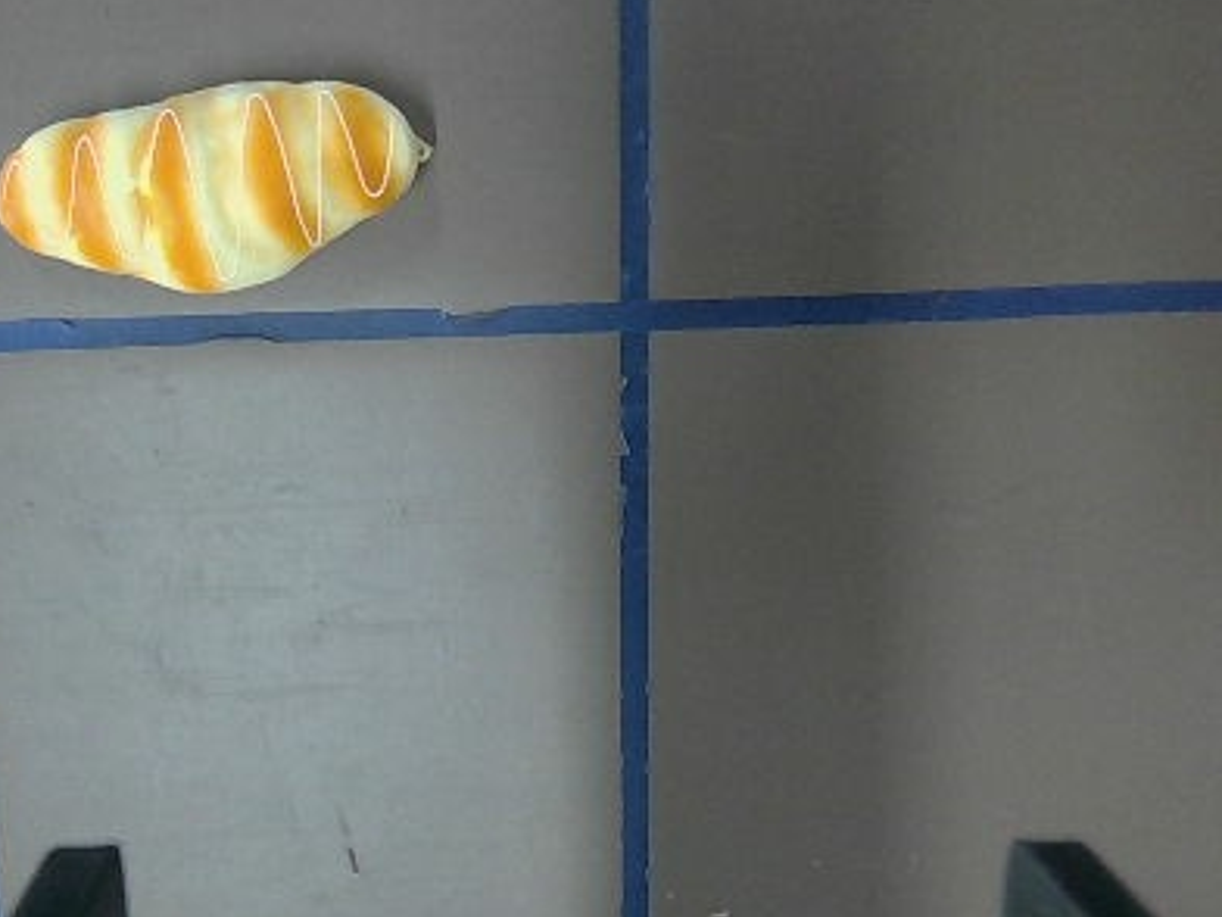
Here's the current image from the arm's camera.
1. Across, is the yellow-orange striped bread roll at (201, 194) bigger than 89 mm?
No.
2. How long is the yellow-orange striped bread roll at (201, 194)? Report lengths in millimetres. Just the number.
132
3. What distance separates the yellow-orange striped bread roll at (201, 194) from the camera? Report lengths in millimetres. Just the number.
442
